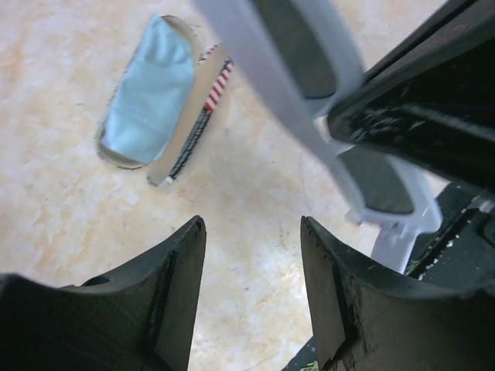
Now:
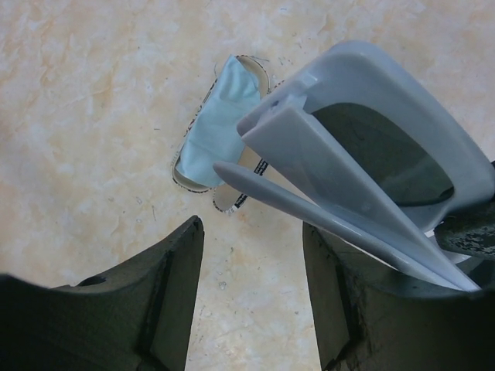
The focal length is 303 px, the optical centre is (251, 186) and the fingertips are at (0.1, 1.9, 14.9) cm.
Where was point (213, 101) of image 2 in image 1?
[138, 64]
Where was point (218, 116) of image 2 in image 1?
[145, 81]
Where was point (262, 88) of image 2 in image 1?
[194, 54]
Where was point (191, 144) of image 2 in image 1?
[116, 114]
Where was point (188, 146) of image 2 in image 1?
[113, 116]
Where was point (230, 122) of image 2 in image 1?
[161, 89]
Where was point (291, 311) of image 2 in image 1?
[241, 288]
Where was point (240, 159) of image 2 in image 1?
[175, 129]
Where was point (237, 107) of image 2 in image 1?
[167, 73]
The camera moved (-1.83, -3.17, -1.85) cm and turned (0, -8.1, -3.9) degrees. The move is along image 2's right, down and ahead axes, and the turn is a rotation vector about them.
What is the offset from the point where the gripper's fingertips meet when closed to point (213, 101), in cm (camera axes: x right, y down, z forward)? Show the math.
In image 1: (138, 64)
Lens distortion: small
Without the rotation = (138, 64) rotated by (0, 8.1, 3.9) degrees = (193, 63)
Parallax in y = 63 - 101 = -38 px
Pixels from centre = 63 - 186 = -123 px
Depth = (focal length * move down - pixels from centre * move ahead) / parallax = (303 * (-3.17) - (-123) * (-1.85)) / (-38) = (-960.51 - 227.55) / (-38) = -1188.06 / (-38) = 31.3 cm
Right of the camera = (x - centre x) * depth / focal length = (213 - 251) * 31.3 / 303 = -3.9 cm
Down from the camera = (y - centre y) * depth / focal length = (101 - 186) * 31.3 / 303 = -8.8 cm
Offset = (right, down, depth) - fingertips = (-3.9, -8.8, 31.3) - (0.1, 1.9, 14.9) = (-4.0, -10.7, 16.4) cm
Between the fingers? no
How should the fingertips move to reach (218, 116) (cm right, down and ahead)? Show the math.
In image 1: (145, 81)
Lens distortion: small
Without the rotation = (145, 81) rotated by (0, 8.1, 3.9) degrees = (198, 80)
Parallax in y = 80 - 116 = -36 px
Pixels from centre = 80 - 186 = -106 px
Depth = (focal length * move down - pixels from centre * move ahead) / parallax = (303 * (-3.17) - (-106) * (-1.85)) / (-36) = (-960.51 - 196.1) / (-36) = -1156.61 / (-36) = 32.1 cm
Right of the camera = (x - centre x) * depth / focal length = (218 - 251) * 32.1 / 303 = -3.5 cm
Down from the camera = (y - centre y) * depth / focal length = (116 - 186) * 32.1 / 303 = -7.4 cm
Offset = (right, down, depth) - fingertips = (-3.5, -7.4, 32.1) - (0.1, 1.9, 14.9) = (-3.6, -9.3, 17.2) cm
Between the fingers? no
